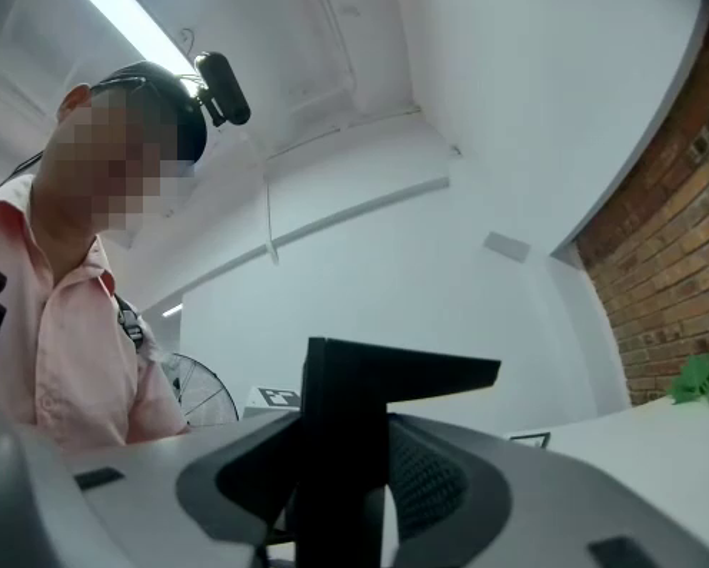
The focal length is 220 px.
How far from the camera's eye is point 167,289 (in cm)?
168.9

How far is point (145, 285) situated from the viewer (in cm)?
187.0

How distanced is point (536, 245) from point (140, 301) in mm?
3452

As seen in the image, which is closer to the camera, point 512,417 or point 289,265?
point 512,417

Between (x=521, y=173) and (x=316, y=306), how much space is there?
127.6 cm

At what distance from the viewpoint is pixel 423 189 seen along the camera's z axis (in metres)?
1.35

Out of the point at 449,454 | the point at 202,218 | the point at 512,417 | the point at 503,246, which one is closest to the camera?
the point at 449,454

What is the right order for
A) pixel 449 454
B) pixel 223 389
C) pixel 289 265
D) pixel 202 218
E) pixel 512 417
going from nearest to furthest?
1. pixel 449 454
2. pixel 512 417
3. pixel 223 389
4. pixel 289 265
5. pixel 202 218

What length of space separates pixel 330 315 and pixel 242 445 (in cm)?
113.4

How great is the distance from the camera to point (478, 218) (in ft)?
3.75

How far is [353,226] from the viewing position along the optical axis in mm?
1384

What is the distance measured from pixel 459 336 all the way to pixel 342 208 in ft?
3.47

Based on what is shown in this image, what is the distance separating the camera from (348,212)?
1410 mm

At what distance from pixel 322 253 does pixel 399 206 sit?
1.909 feet

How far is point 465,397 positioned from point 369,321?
593mm

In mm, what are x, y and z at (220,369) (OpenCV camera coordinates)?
(-904, 571, 1230)

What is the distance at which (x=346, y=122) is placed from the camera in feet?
5.77

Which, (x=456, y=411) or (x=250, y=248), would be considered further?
(x=250, y=248)

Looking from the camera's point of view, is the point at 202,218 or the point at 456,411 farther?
the point at 202,218

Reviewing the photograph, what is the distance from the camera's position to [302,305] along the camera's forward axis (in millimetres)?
1253

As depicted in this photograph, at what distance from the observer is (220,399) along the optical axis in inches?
34.21

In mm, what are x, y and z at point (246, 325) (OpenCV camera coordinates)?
(-717, 268, 1308)

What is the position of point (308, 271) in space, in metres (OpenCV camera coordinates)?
(-0.292, -0.084, 1.340)
